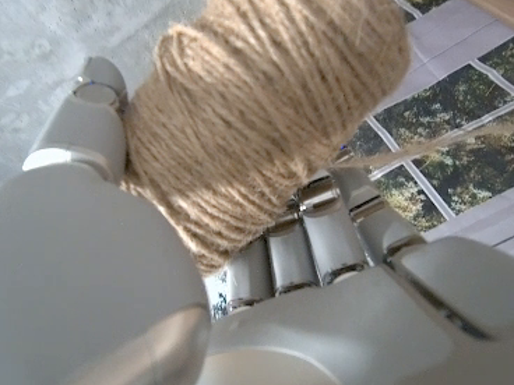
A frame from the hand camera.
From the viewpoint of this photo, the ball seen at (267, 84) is 86 mm away.
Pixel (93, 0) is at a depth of 749 mm.
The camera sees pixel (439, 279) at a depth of 68 mm.
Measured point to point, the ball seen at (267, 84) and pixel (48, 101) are 1001 mm apart.
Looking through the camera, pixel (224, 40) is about 86 mm away.
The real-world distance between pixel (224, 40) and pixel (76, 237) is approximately 61 mm.
